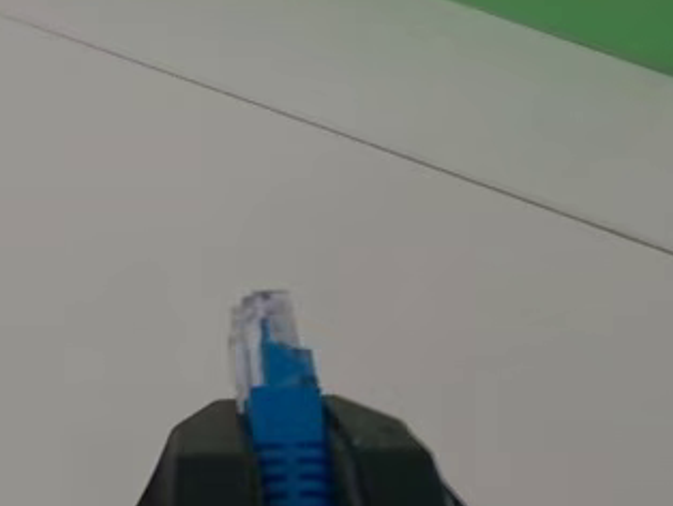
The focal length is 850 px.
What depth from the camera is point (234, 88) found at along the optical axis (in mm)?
233

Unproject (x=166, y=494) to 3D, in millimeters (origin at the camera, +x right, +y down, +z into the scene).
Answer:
(-14, 20, 69)

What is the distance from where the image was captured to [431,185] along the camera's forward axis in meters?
0.22

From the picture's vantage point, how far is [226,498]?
6.8 centimetres

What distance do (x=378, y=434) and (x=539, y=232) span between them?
13.8 cm

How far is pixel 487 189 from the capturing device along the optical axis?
0.22 metres

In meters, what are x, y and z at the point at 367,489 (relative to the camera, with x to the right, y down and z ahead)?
(0.003, 0.020, 0.072)

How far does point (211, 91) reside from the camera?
0.23m

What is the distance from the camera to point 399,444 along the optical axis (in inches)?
3.09

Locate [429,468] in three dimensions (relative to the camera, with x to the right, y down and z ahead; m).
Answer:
(0.008, 0.019, 0.076)

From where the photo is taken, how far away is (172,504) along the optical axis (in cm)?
6.7

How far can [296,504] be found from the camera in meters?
0.08

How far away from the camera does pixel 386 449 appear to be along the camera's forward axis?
77 millimetres
